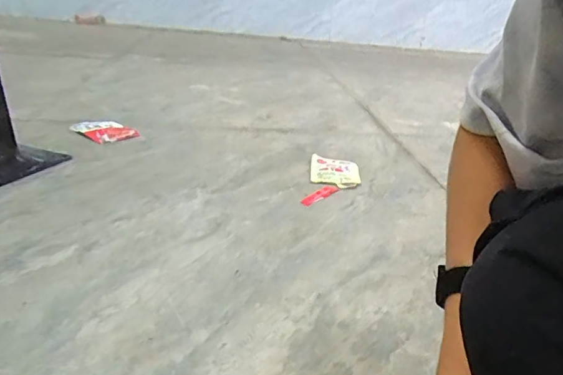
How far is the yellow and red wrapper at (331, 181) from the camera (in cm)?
79.2
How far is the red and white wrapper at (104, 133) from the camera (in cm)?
89.5
